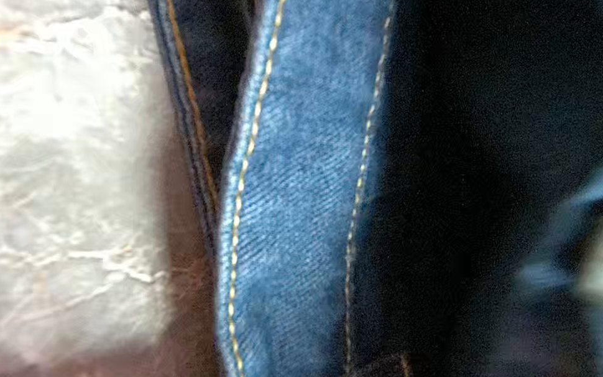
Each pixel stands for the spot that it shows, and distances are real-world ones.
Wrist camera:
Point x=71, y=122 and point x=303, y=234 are 4.8 cm apart.
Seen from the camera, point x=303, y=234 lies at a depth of 8.8 cm.
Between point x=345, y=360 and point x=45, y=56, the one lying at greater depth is point x=345, y=360.
